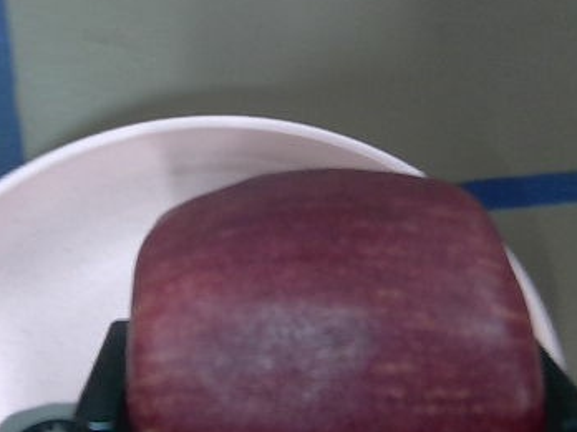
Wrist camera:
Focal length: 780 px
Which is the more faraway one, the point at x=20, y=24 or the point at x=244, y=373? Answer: the point at x=20, y=24
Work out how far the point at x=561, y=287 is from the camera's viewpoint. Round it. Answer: 10 in
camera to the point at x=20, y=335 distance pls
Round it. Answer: 9 in
